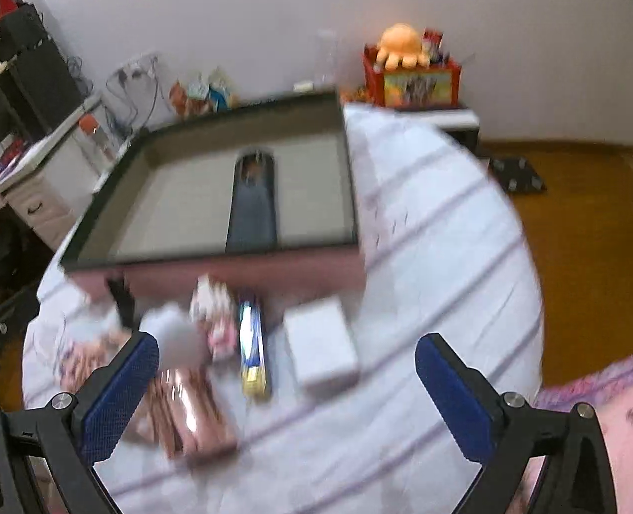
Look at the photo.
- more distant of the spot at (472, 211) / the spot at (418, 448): the spot at (472, 211)
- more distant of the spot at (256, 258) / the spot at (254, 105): the spot at (254, 105)
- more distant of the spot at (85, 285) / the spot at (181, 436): the spot at (85, 285)
